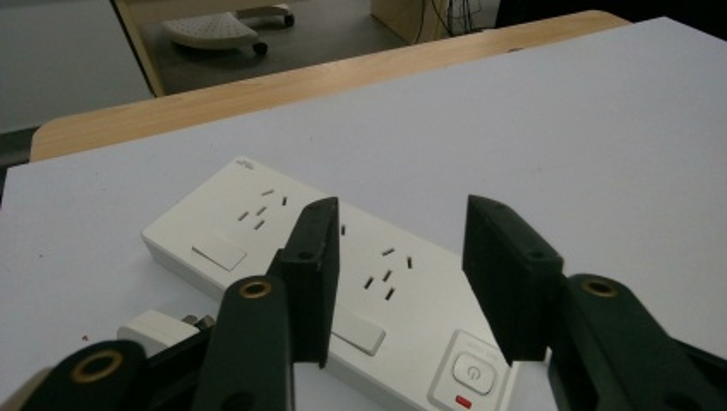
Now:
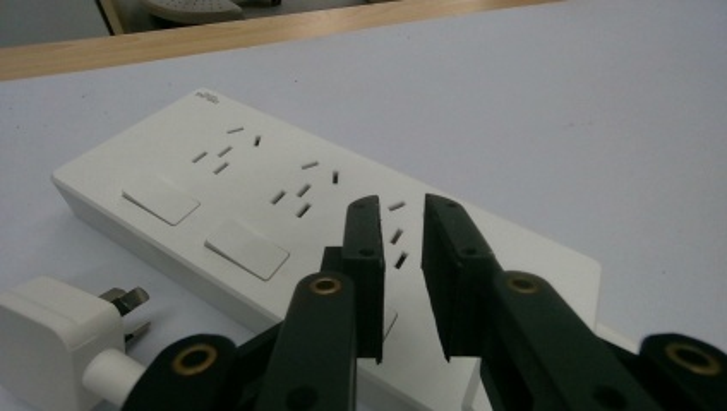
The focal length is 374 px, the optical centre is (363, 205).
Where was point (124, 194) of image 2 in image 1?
[193, 247]
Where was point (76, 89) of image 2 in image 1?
[141, 154]
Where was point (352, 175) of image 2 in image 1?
[357, 228]
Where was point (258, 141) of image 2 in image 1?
[285, 201]
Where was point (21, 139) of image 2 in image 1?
[107, 199]
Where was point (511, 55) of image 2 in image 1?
[494, 104]
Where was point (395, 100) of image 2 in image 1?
[392, 152]
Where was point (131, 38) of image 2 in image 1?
[175, 98]
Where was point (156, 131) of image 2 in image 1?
[210, 195]
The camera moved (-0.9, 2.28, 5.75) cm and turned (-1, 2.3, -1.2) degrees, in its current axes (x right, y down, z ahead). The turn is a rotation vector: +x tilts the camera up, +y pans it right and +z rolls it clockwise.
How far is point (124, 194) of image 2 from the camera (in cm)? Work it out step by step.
Same point in image 1: (193, 247)
Lens distortion: small
Corrected for the turn = (193, 247) rotated by (1, -2.3, 1.2) degrees = (174, 237)
Parallax in x = 174 - 124 = 50 px
Pixels from centre = 174 - 363 = -189 px
Depth = (focal length * move right - pixels from centre * move ahead) / parallax = (374 * (-0.9) - (-189) * 5.75) / 50 = (-336.6 - (-1086.75)) / 50 = 750.15 / 50 = 15.0 cm
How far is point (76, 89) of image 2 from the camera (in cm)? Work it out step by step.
Same point in image 1: (141, 154)
Lens distortion: small
Corrected for the turn = (141, 154) rotated by (1, -2.3, 1.2) degrees = (121, 141)
Parallax in y = 141 - 89 = 52 px
Pixels from centre = 141 - 205 = -64 px
Depth = (focal length * move down - pixels from centre * move ahead) / parallax = (374 * 2.28 - (-64) * 5.75) / 52 = (852.72 - (-368)) / 52 = 1220.72 / 52 = 23.5 cm
